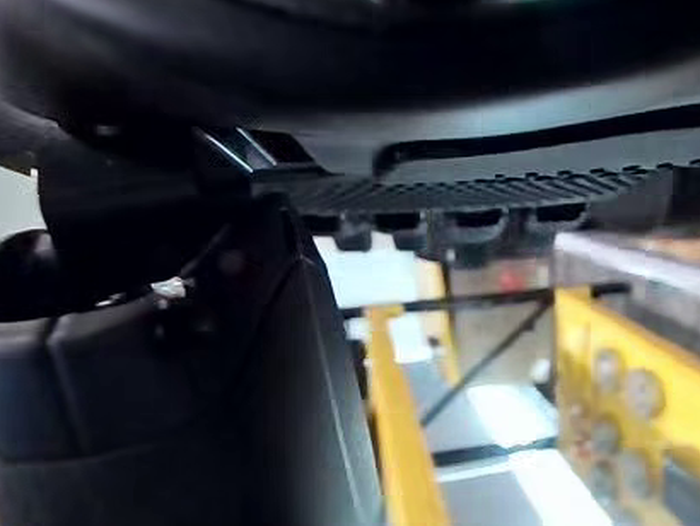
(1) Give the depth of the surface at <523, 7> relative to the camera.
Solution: around 5.0 centimetres
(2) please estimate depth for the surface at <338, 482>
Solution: around 7.2 centimetres
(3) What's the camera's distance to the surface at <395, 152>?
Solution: around 6.9 centimetres
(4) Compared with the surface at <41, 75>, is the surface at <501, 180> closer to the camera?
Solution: no
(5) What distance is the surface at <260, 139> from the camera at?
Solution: around 6.7 centimetres
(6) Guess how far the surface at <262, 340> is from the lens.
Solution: around 6.2 centimetres
